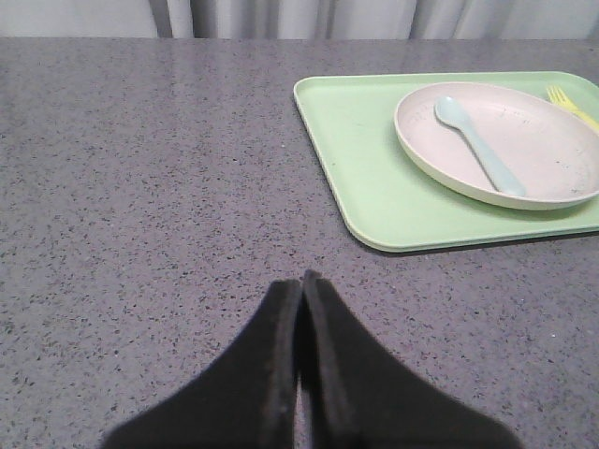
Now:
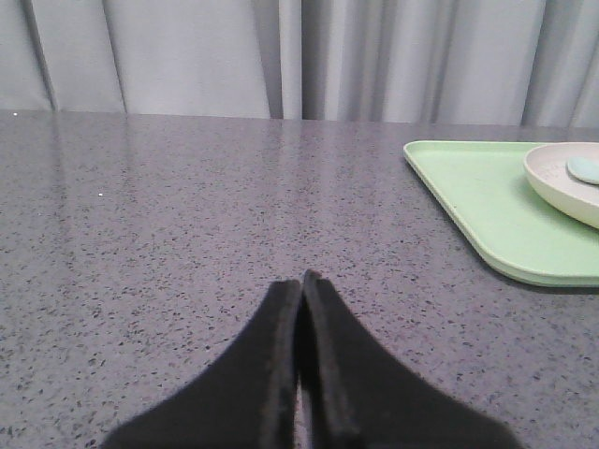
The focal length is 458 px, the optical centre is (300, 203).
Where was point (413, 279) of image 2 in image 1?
[291, 254]
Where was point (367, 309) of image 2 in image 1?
[251, 292]
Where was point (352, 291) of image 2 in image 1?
[239, 274]
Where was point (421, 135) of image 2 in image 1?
[314, 59]
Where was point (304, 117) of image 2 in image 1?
[195, 34]
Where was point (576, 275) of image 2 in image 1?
[414, 244]
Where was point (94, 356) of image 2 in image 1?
[17, 375]
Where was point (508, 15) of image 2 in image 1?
out of view
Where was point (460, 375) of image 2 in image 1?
hidden
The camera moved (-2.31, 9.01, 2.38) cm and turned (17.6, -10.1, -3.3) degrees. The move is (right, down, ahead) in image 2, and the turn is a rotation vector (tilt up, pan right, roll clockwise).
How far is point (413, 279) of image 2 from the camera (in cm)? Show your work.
Same point in image 1: (291, 254)
Lens distortion: small
Without the rotation = (291, 254) rotated by (-17.6, 10.1, 3.3) degrees = (368, 410)
Shift in y = 410 - 279 = 131 px
Pixels from centre = 410 - 203 = 207 px
Depth = (focal length · move down - pixels from centre · move ahead) / shift = (458 · 9.01 - 207 · 2.38) / 131 = (4126.58 - 492.66) / 131 = 3633.92 / 131 = 27.7 cm
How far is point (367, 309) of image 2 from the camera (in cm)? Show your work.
Same point in image 1: (251, 292)
Lens distortion: small
Without the rotation = (251, 292) rotated by (-17.6, 10.1, 3.3) degrees = (322, 451)
Shift in y = 451 - 309 = 142 px
Pixels from centre = 451 - 203 = 248 px
Depth = (focal length · move down - pixels from centre · move ahead) / shift = (458 · 9.01 - 248 · 2.38) / 142 = (4126.58 - 590.24) / 142 = 3536.34 / 142 = 24.9 cm
